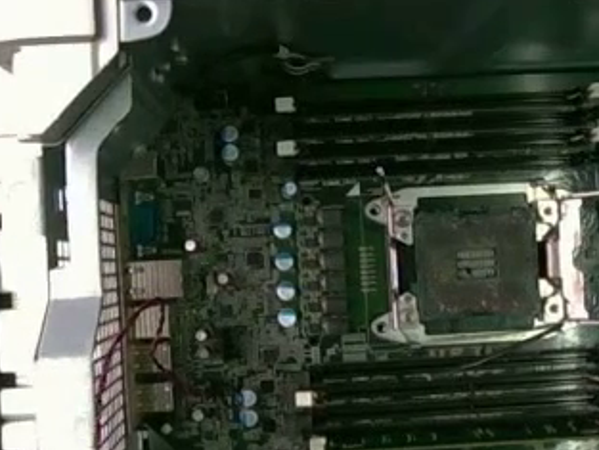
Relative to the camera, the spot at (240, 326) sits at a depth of 359 mm.
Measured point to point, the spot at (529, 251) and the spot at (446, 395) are 79 mm apart.
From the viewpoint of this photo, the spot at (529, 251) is 363 mm away.
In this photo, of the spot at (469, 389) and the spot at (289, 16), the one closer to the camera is the spot at (289, 16).
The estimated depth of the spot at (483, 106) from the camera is 368 mm.
